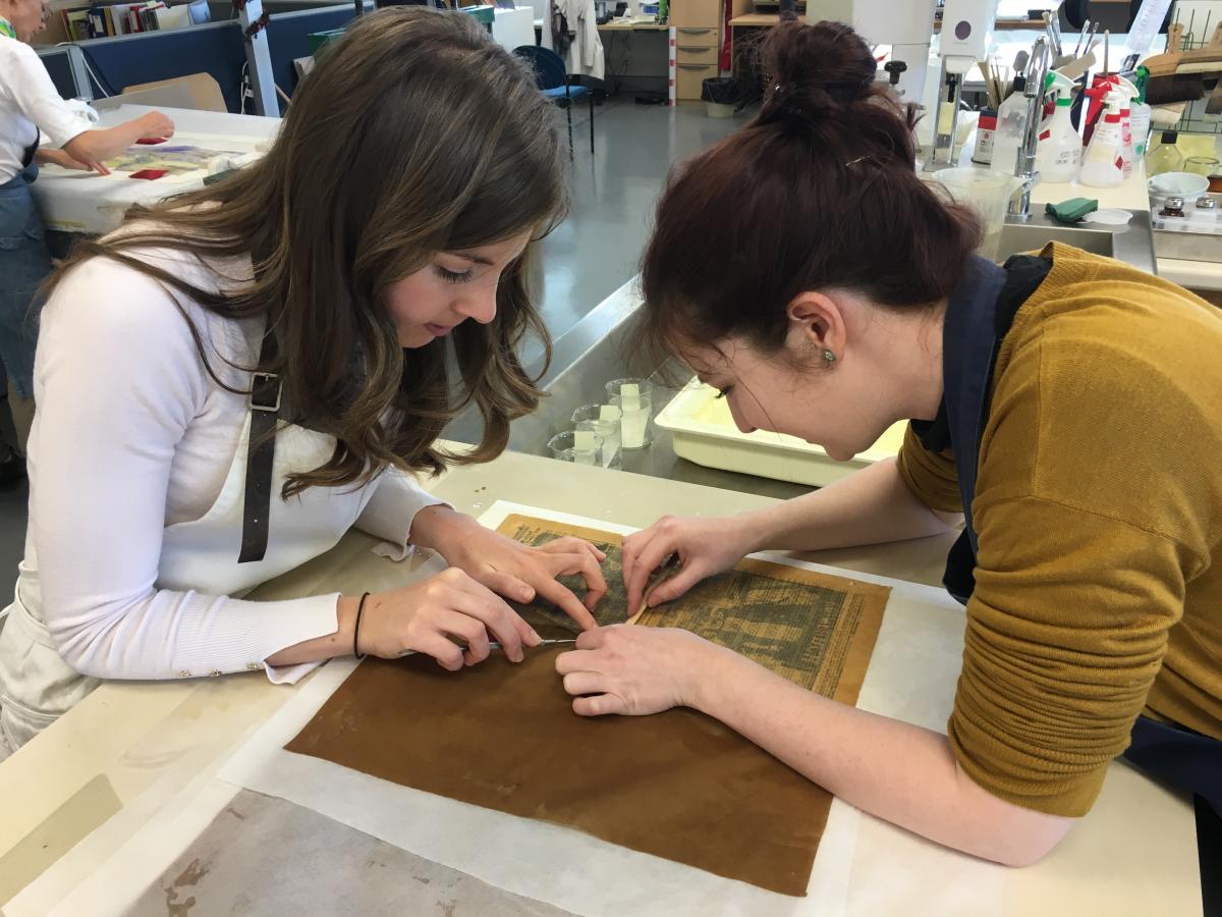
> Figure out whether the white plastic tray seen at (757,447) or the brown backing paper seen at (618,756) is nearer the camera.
brown backing paper
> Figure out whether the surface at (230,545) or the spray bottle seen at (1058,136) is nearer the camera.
surface at (230,545)
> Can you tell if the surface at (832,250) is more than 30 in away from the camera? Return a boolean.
true
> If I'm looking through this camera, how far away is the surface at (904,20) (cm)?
216.4
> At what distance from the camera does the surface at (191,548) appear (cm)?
121.6
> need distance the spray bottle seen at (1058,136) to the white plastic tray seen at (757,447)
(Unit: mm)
1232
